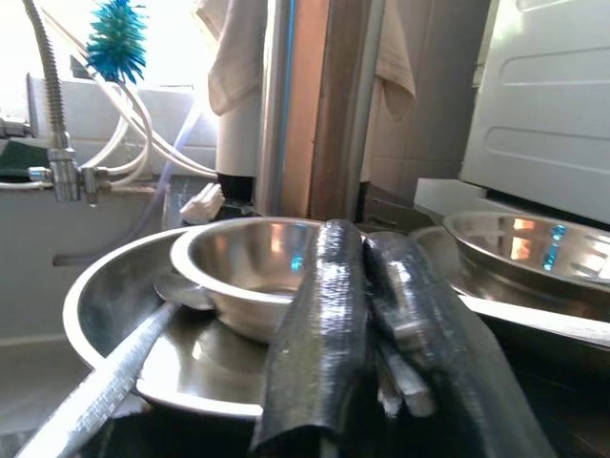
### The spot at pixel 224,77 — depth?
It's about 438 millimetres away.

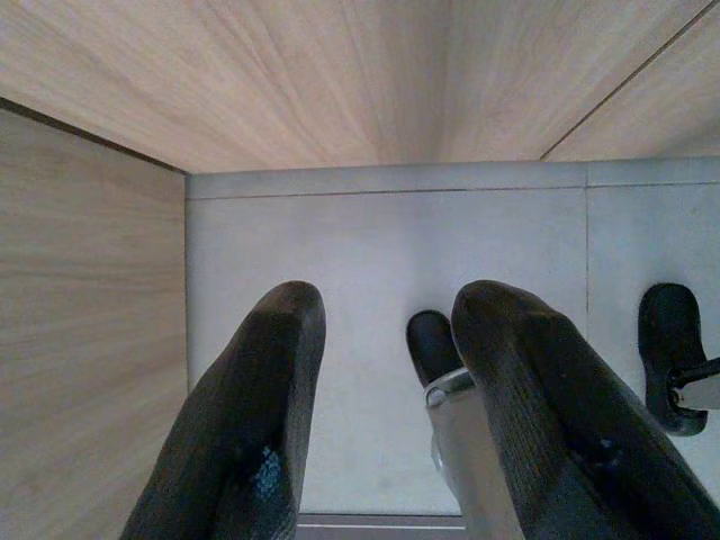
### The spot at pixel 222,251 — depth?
It's about 690 millimetres away.

